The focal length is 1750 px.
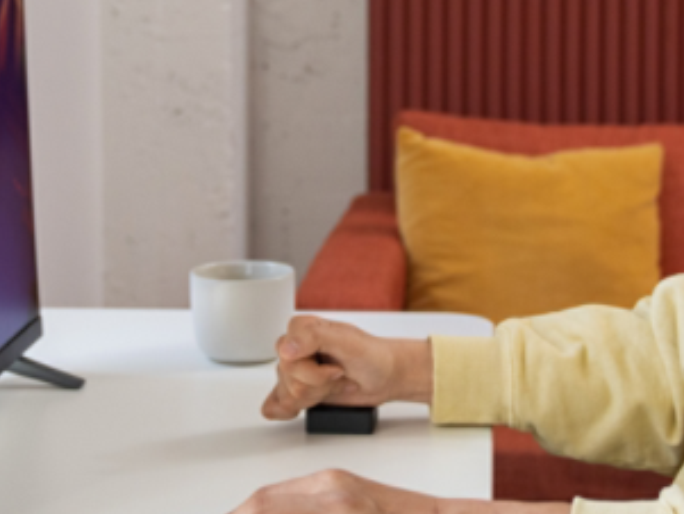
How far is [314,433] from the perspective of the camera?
148 cm

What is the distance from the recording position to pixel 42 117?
2.81 meters

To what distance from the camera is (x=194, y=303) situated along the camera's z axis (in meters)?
1.72

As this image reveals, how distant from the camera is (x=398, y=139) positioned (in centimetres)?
316

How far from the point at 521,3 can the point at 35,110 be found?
1184 mm

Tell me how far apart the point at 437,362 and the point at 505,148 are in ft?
5.73

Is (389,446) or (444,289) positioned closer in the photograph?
(389,446)

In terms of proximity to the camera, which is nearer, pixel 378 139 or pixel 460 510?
pixel 460 510

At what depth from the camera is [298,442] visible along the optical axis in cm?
146

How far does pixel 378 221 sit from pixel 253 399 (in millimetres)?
1633

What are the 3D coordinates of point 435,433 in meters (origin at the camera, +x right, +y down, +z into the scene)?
(0.08, 0.15, 1.48)

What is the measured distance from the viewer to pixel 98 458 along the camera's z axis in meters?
1.41

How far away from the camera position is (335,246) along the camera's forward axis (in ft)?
9.70

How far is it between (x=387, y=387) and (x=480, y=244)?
1.54 meters

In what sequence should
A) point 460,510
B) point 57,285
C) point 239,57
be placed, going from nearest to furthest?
point 460,510
point 57,285
point 239,57

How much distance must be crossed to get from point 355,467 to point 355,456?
33mm

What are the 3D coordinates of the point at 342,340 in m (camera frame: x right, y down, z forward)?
(0.00, 0.07, 1.49)

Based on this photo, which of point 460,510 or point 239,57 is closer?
point 460,510

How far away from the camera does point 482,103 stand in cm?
361

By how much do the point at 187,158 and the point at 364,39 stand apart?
1.77 feet

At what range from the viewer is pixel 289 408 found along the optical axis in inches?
58.6

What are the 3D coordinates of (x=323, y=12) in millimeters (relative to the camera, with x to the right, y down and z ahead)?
(-35, -504, 3664)

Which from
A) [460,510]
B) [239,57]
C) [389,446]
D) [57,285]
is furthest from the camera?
[239,57]
